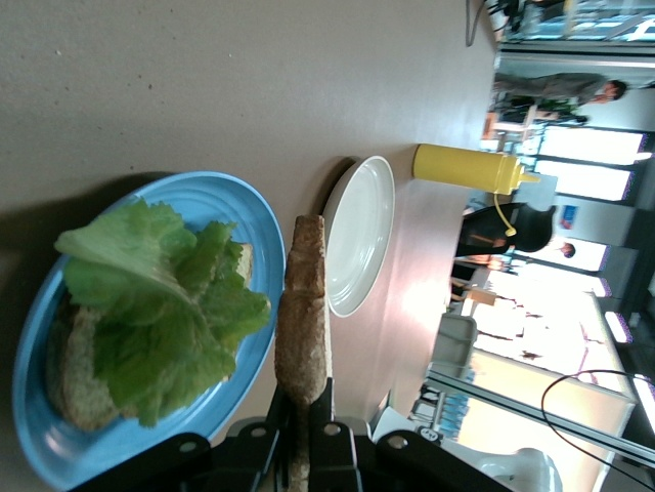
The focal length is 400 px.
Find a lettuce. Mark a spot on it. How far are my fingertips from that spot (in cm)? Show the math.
Where the fingertips would meet: at (305, 400), depth ≈ 16.4 cm
Lettuce: at (165, 284), depth ≈ 20.7 cm
Forward = object depth − fingertip depth = 20.7 − 16.4 = 4.3 cm
Right of the fingertips ≈ -7.6 cm
Down from the fingertips ≈ -4.4 cm
Total distance = √(forward² + right² + down²) = √(4.3² + (-7.6)² + (-4.4)²) = 9.8 cm
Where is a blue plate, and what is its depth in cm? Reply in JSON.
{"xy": [67, 455], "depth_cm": 21.2}
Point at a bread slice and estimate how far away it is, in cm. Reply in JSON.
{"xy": [80, 397], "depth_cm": 20.5}
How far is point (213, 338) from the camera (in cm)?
27.6
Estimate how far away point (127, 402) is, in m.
0.214
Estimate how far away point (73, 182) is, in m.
0.193
